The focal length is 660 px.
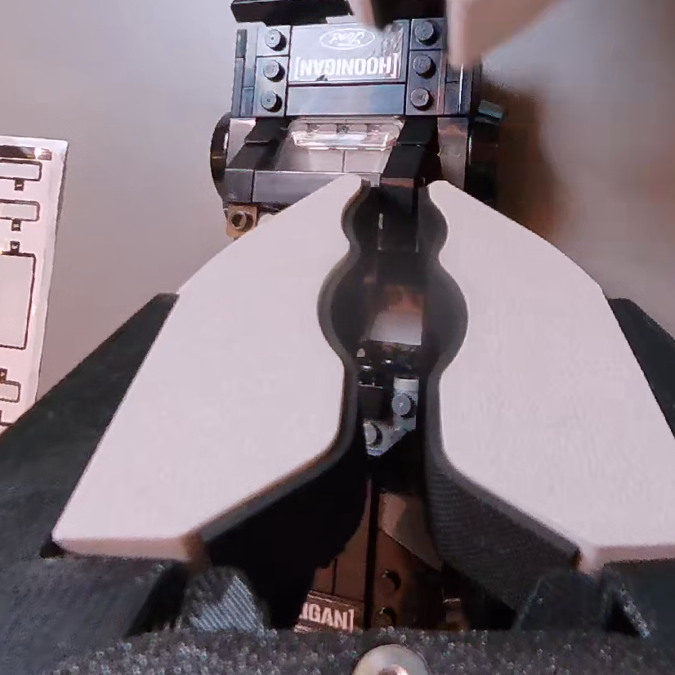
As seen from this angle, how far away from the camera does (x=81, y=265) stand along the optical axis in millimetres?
227

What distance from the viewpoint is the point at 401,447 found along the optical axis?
0.502 ft

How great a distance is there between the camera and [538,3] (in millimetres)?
95

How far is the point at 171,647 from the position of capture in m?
0.057

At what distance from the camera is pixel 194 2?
0.666 ft
